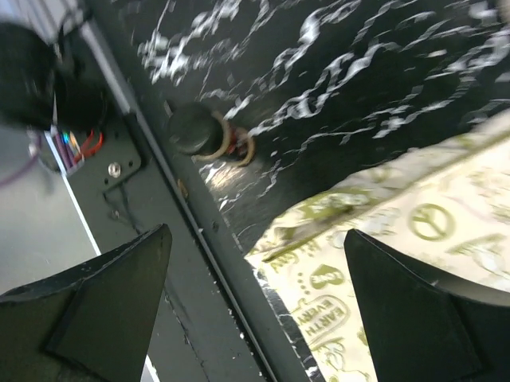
fingertips → the metal frame rail at (199, 270) ... 21.7 cm
